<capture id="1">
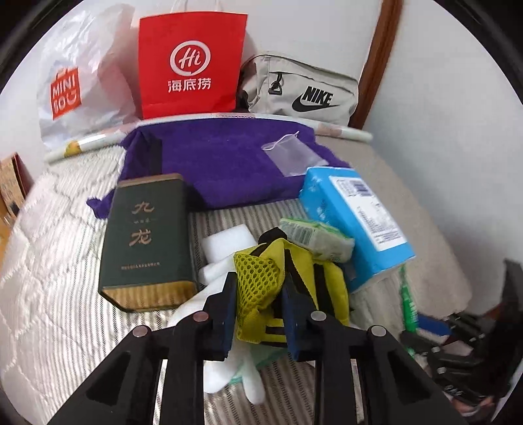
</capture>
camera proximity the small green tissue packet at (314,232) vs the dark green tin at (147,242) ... the dark green tin
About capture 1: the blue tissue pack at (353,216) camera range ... 20.0 centimeters
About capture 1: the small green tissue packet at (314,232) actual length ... 7.1 centimeters
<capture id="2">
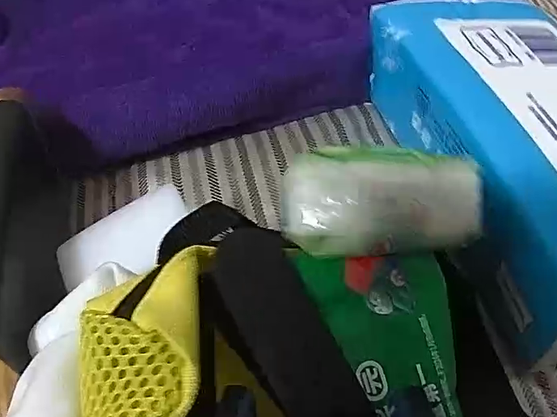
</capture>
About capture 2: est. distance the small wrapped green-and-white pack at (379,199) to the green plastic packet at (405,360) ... 4.3 centimeters
